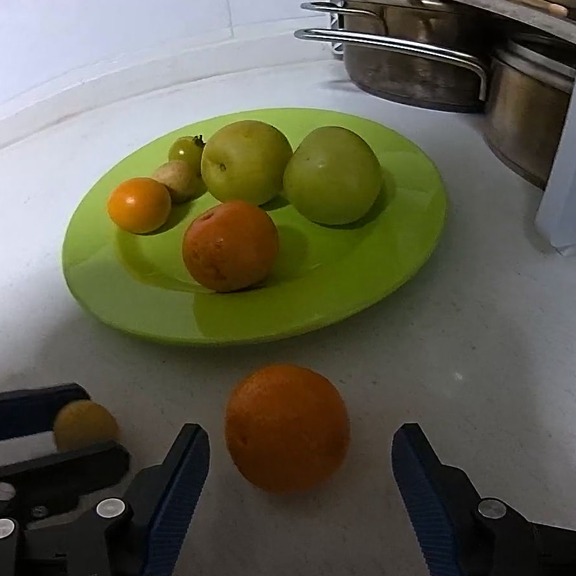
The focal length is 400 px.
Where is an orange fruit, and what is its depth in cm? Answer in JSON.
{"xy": [286, 426], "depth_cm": 10.6}
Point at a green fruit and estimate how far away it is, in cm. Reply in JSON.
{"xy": [332, 176], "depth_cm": 17.3}
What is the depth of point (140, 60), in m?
0.384
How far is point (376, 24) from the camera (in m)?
0.264
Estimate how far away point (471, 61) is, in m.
0.236
